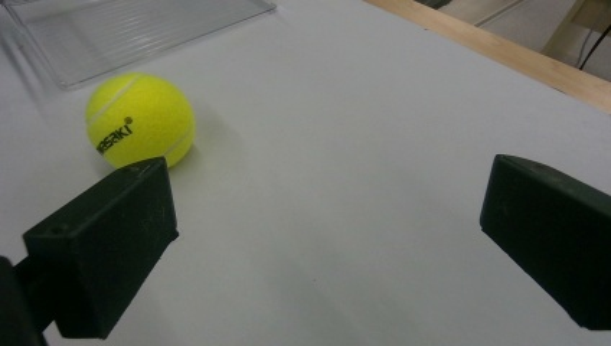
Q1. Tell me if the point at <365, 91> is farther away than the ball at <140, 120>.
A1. Yes.

